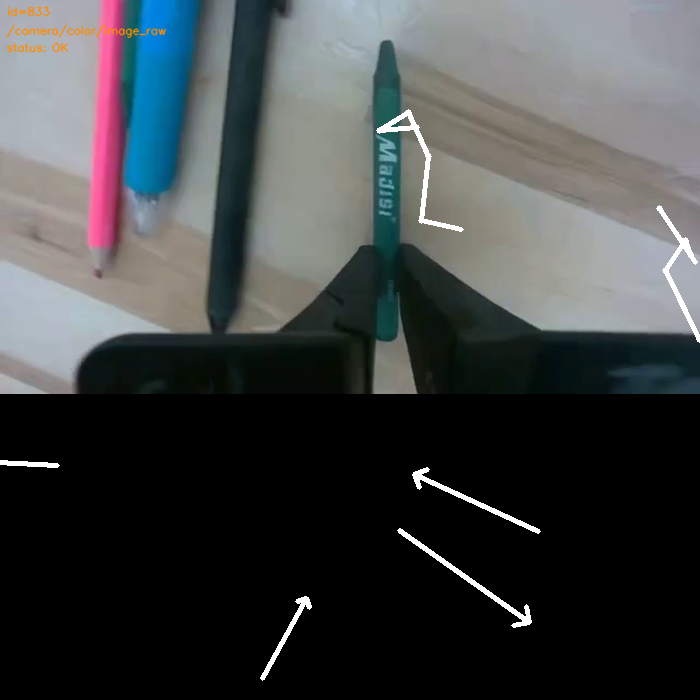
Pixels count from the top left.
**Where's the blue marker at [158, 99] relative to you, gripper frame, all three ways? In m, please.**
Approximately 0.064 m left, 0.047 m up and 0.006 m forward.

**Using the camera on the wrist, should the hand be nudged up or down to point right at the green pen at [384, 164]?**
The gripper should go up.

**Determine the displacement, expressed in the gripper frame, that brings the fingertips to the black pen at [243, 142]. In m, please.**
You'd move 0.041 m left, 0.035 m up and 0.005 m forward.

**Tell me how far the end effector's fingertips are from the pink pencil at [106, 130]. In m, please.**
Estimated at 0.091 m.

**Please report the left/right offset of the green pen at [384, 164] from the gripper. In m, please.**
Something like 0.002 m left.

